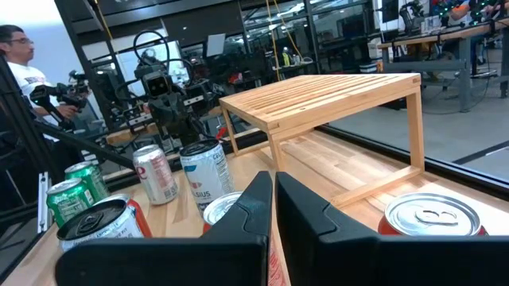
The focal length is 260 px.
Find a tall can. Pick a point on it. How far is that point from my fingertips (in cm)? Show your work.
Where the fingertips would meet: pixel (278, 185), depth ~ 10.9 cm
Tall can: pixel (149, 158), depth ~ 52.2 cm
Forward = object depth - fingertip depth = 52.2 - 10.9 = 41.3 cm
Right of the fingertips ~ -22.1 cm
Down from the fingertips ~ 1.7 cm
Straight-line distance = sqrt(forward**2 + right**2 + down**2) = sqrt(41.3**2 + (-22.1)**2 + 1.7**2) = 46.9 cm
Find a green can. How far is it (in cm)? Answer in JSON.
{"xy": [69, 199], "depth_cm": 43.4}
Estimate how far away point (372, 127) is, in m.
2.73
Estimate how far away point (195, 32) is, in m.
3.19
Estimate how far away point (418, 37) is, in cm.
240.6
